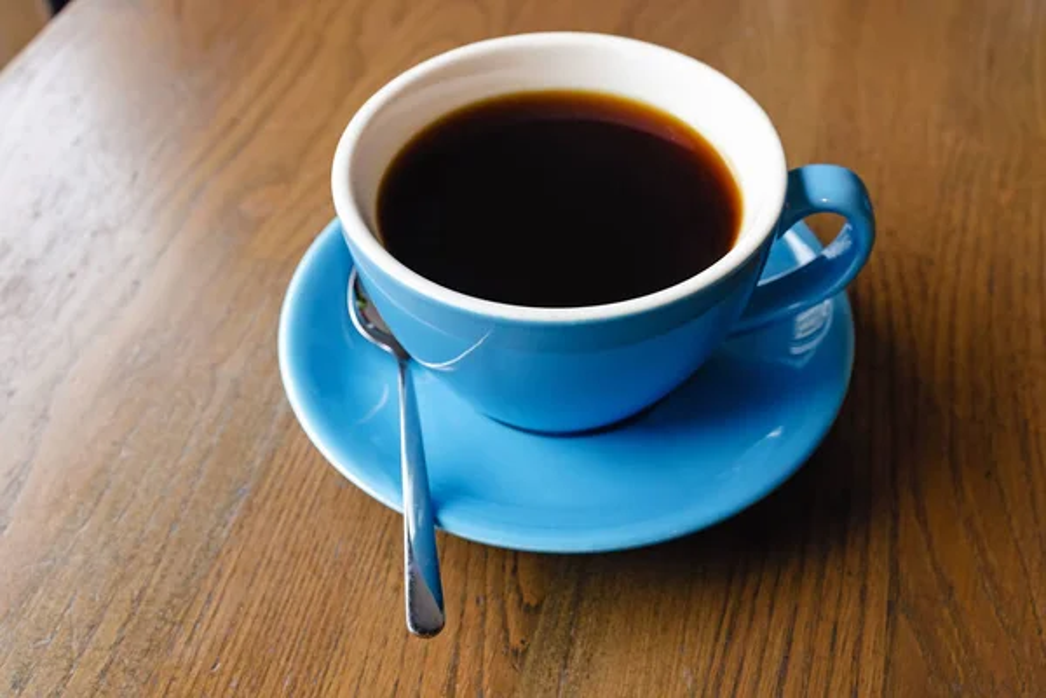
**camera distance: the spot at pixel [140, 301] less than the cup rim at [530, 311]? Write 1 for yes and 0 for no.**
0

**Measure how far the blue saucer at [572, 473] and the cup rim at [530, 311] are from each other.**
6.0 centimetres

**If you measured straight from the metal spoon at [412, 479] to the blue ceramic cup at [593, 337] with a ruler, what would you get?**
6.2 centimetres

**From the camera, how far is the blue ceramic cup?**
33.6 centimetres

